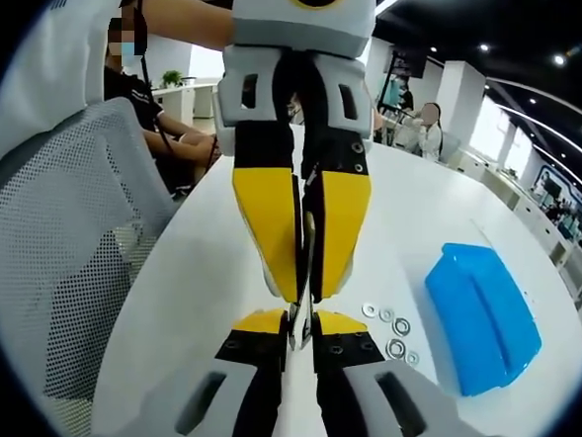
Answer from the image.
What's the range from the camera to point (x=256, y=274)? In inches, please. 7.1 inches
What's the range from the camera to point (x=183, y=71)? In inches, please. 129.9 inches
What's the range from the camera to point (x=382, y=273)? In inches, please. 8.0 inches
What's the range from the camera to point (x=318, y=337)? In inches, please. 3.2 inches
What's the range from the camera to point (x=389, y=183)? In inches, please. 16.0 inches
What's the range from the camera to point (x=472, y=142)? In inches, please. 115.7 inches
